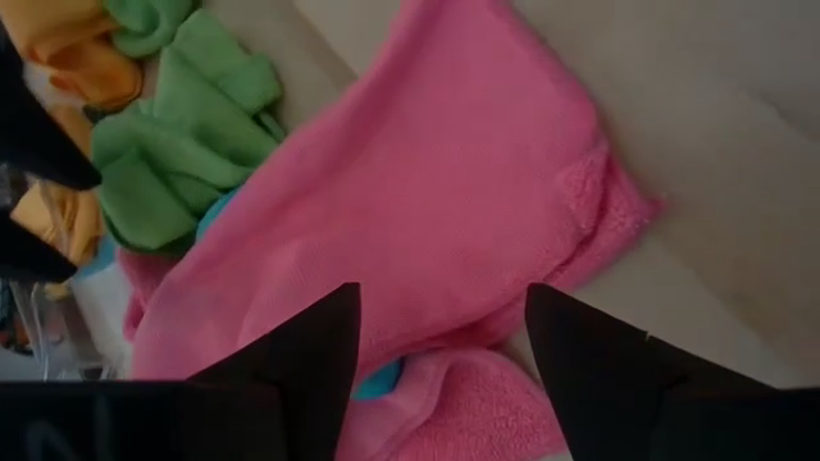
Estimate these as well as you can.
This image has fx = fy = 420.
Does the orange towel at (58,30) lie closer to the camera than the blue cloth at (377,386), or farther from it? farther
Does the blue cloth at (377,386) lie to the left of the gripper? Yes.
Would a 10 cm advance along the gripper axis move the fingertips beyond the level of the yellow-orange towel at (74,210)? No.
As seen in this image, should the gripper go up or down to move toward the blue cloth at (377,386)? down
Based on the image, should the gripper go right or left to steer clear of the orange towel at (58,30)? right
